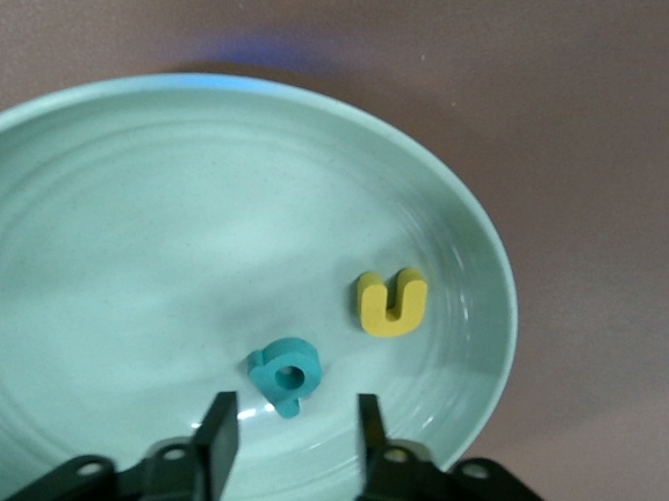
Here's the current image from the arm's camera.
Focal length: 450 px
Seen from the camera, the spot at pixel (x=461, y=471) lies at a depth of 10.7 centimetres.
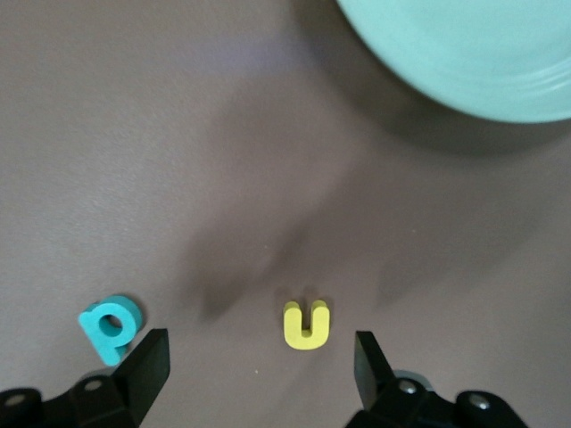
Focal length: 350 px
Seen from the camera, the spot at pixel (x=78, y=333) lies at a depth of 17.5 centimetres.
